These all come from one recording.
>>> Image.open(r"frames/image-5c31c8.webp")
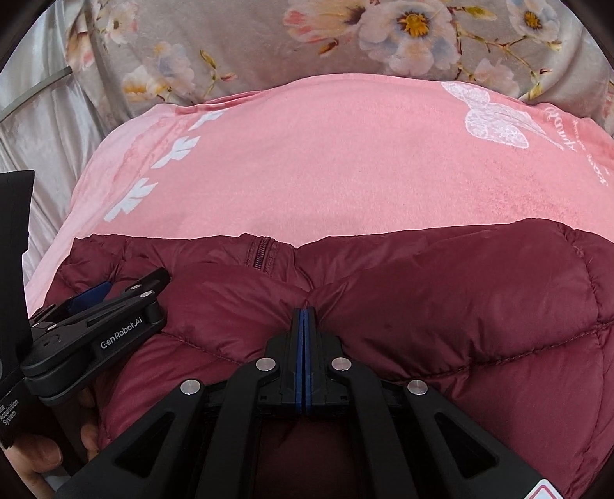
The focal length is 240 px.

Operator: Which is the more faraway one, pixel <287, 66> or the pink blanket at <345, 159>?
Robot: Pixel <287, 66>.
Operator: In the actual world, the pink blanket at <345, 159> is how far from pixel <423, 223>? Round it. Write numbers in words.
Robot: Five inches.
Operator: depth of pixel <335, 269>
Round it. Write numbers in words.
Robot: Five inches.
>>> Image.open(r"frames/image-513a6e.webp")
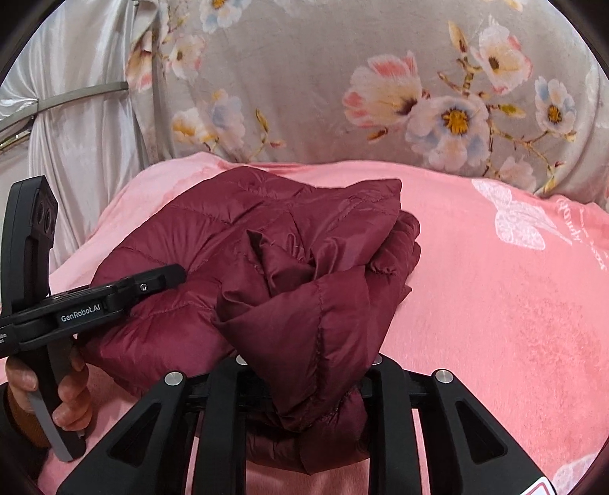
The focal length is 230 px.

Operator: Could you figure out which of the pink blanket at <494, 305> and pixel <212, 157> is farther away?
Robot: Pixel <212, 157>.
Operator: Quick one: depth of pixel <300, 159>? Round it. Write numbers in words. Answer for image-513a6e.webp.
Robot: Twenty-three inches.
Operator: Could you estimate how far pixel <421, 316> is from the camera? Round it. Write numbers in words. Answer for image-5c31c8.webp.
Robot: Three inches.
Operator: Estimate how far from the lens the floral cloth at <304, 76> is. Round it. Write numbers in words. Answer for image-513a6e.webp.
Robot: Sixteen inches.
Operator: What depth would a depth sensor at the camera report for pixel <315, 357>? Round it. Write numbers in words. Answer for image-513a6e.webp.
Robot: Three inches.
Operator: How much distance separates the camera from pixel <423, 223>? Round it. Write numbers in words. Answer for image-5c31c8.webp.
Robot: Six inches.
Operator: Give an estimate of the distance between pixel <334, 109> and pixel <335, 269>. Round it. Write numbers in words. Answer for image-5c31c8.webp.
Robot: Twelve inches.
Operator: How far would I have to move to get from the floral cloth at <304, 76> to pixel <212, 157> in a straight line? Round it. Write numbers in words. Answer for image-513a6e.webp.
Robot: Fifteen inches.
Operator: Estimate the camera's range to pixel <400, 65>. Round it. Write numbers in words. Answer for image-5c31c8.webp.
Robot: Fifteen inches.
